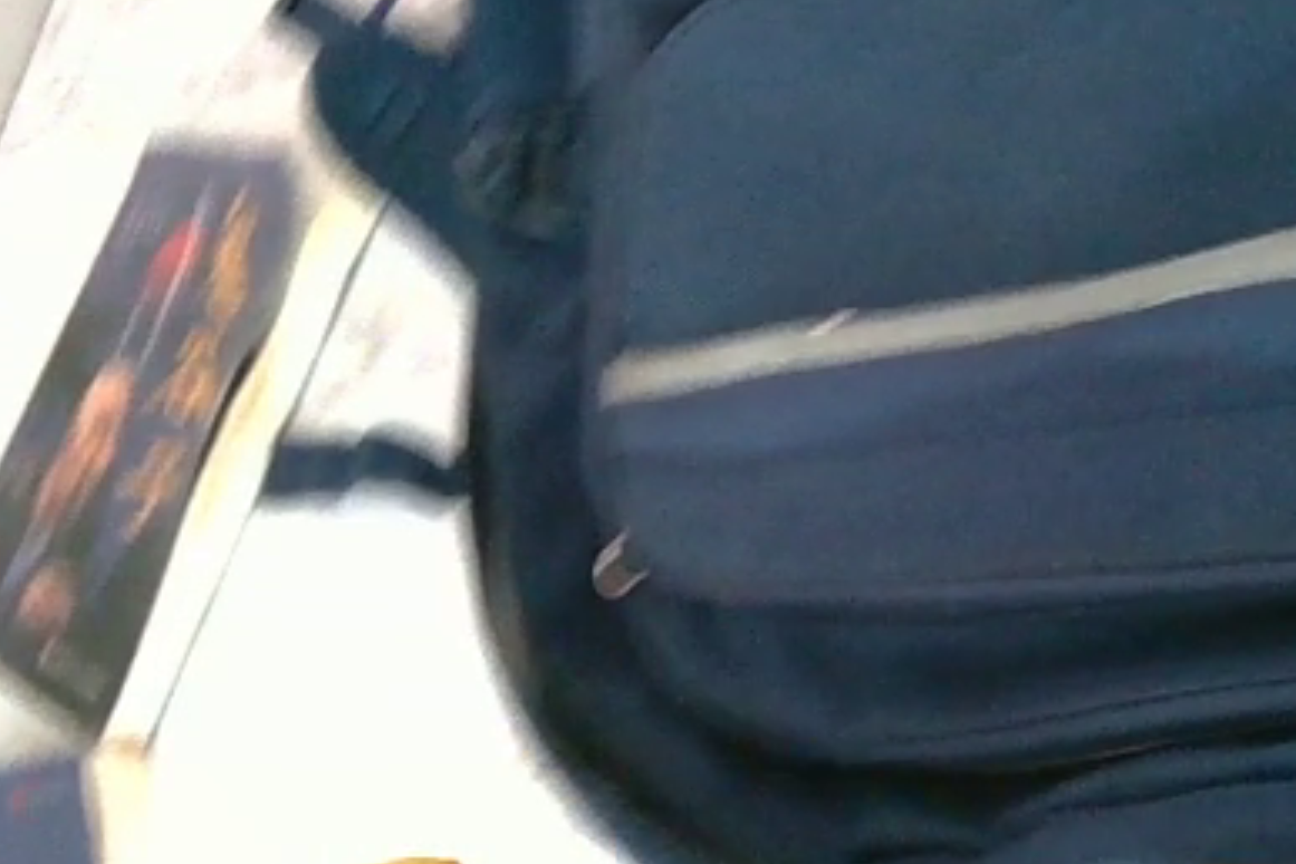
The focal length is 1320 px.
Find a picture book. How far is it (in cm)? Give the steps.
Pixel: (118, 433)
Edge pixels: (16, 675), (233, 145)
Size in pixels = sqrt((233 - 16)^2 + (675 - 145)^2) = 573 px
Physical size: about 20.7 cm
Depth = focal length * physical size / size in pixels = 1320 * 20.7 / 573 = 47.7 cm
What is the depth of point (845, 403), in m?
0.268
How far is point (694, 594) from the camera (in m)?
0.282
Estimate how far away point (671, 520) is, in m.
0.287
